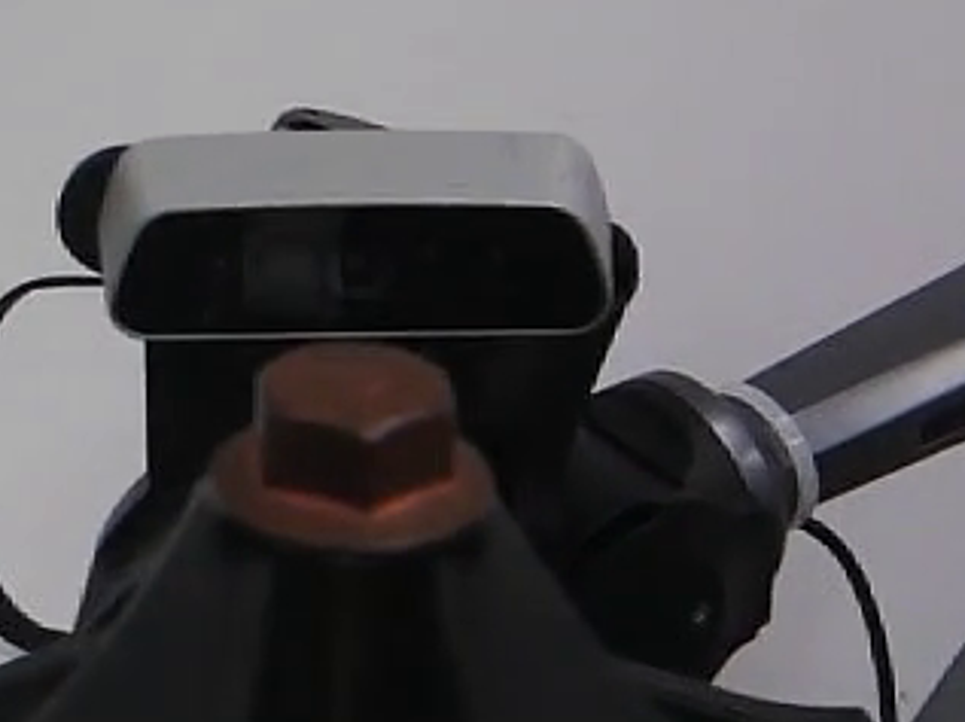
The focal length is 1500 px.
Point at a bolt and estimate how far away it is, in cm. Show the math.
Pixel: (354, 418)
Edges: (257, 428), (455, 428)
Apparent size = 455 - 257 = 198 px
Physical size ~ 1.4 cm
Distance = focal length * physical size / apparent size = 1500 * 1.4 / 198 = 10.6 cm
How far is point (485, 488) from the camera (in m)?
0.107
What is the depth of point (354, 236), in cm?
21.0
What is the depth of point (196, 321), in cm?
21.7
